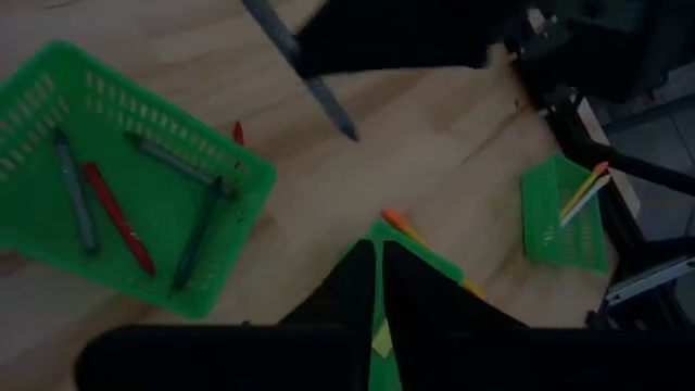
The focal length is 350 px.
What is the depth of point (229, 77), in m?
0.32
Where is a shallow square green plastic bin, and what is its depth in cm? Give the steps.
Pixel: (63, 92)
Edges: (69, 271), (156, 95)
Size in pixels = √((156 - 69)² + (271 - 95)²) = 196 px
Physical size ≈ 11.4 cm
Depth = focal length · physical size / size in pixels = 350 · 11.4 / 196 = 20.4 cm
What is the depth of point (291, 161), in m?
0.33
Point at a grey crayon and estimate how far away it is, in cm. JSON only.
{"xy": [143, 144], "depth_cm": 25.8}
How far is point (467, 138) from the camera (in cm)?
47.7
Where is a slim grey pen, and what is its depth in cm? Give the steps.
Pixel: (68, 168)
Edges: (57, 129), (93, 253)
Size in pixels = √((93 - 57)² + (253 - 129)²) = 129 px
Physical size ≈ 8.8 cm
Depth = focal length · physical size / size in pixels = 350 · 8.8 / 129 = 23.9 cm
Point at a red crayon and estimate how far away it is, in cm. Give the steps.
Pixel: (104, 196)
Edges: (85, 163), (152, 275)
Size in pixels = √((152 - 85)² + (275 - 163)²) = 131 px
Physical size ≈ 8.9 cm
Depth = focal length · physical size / size in pixels = 350 · 8.9 / 131 = 23.8 cm
